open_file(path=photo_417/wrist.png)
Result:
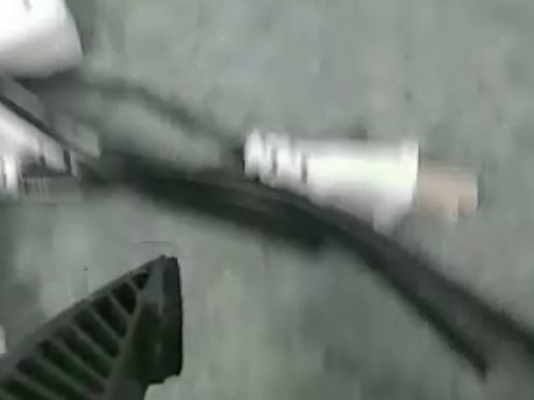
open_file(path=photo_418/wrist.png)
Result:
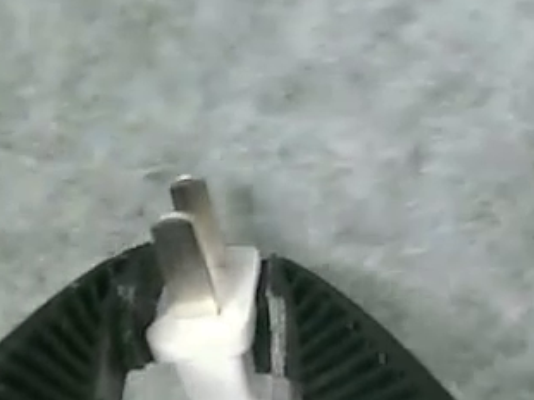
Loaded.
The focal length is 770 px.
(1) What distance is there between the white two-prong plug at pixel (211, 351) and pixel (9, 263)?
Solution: It's about 55 mm.
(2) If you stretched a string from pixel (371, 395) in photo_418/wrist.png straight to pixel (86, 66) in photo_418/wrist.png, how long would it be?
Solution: It's about 70 mm.
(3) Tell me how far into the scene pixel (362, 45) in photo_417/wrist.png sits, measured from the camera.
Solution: Maybe 216 mm.
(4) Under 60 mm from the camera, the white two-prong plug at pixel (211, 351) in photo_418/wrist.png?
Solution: No.
